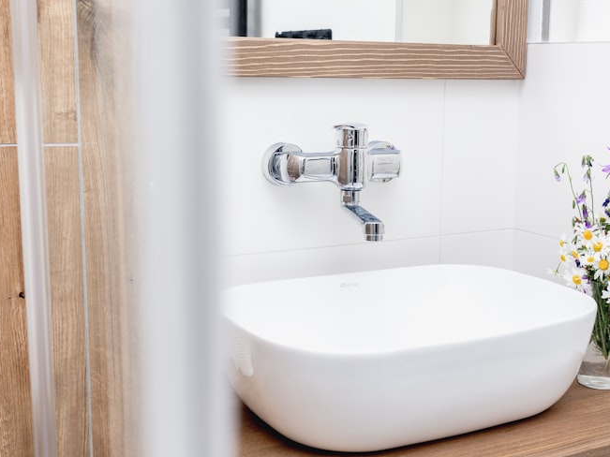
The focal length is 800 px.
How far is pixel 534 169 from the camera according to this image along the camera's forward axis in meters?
1.53

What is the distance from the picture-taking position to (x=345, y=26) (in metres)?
1.35

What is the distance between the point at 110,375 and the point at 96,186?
75 millimetres

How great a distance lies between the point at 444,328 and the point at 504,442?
318 mm

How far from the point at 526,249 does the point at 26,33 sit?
3.93ft

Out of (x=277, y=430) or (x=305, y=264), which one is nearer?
(x=277, y=430)

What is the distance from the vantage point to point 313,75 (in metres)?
1.32

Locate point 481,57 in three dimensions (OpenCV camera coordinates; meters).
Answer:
(0.33, -0.32, 1.47)

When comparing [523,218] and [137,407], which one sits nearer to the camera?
[137,407]

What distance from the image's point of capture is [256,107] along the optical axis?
131 centimetres

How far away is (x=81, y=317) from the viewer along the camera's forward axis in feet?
1.36

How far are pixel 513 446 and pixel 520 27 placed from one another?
2.69 feet

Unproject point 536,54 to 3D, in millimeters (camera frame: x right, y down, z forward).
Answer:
(442, -332, 1501)

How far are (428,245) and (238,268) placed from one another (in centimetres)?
39

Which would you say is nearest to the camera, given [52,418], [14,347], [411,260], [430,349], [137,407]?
[137,407]

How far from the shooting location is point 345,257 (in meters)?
1.43

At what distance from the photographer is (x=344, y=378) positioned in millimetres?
944

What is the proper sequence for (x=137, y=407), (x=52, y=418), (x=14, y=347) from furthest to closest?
(x=14, y=347)
(x=52, y=418)
(x=137, y=407)

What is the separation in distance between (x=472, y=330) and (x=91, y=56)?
3.68ft

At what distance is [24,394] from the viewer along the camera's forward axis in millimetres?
1187

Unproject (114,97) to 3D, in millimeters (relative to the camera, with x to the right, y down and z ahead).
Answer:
(-57, -39, 244)

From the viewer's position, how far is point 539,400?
3.57 ft

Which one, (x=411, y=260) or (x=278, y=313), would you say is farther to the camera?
(x=411, y=260)
